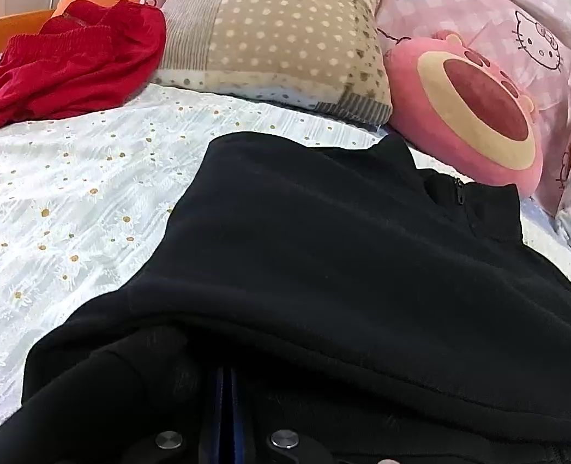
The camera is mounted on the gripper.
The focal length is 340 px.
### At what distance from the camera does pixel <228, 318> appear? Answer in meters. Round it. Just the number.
0.09

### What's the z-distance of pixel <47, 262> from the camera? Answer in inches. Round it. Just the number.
6

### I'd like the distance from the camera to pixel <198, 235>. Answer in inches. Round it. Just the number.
5

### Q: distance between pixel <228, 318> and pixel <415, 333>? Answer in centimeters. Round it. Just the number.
8

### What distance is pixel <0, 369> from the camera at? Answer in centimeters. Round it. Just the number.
9

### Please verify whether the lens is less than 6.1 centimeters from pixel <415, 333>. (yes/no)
no

